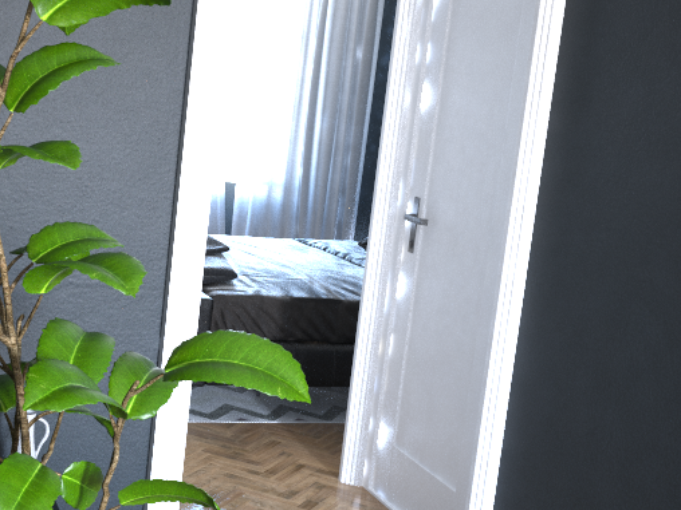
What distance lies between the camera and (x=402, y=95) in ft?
14.8

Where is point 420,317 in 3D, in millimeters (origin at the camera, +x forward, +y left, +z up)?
(4423, -289, -231)

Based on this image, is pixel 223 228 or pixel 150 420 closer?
pixel 150 420

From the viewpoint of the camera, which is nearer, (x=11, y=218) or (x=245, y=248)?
(x=11, y=218)

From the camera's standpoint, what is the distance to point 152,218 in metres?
3.28

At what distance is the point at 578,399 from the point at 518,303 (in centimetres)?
40

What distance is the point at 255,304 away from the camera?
5446 mm

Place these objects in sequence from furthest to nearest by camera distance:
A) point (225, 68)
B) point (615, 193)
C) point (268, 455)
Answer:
point (225, 68) → point (268, 455) → point (615, 193)

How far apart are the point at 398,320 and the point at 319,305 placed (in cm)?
107

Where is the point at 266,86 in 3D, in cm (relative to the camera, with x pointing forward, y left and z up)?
(807, 51, 115)

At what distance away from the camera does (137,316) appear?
3.31 meters

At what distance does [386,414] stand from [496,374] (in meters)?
0.92

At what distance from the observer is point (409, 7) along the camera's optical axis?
447 centimetres

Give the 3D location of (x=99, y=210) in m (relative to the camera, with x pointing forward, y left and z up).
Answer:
(3.21, 0.66, 0.12)

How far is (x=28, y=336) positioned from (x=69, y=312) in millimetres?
128

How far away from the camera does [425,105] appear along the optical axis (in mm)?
4447

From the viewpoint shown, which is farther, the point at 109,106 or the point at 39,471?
the point at 109,106

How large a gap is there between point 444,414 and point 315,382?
1.37 m

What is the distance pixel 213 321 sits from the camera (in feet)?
17.6

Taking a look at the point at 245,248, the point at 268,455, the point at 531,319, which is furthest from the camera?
the point at 245,248

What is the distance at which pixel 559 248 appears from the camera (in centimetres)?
359

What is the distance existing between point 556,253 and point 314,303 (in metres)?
2.12

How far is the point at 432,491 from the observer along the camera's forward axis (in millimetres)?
4262
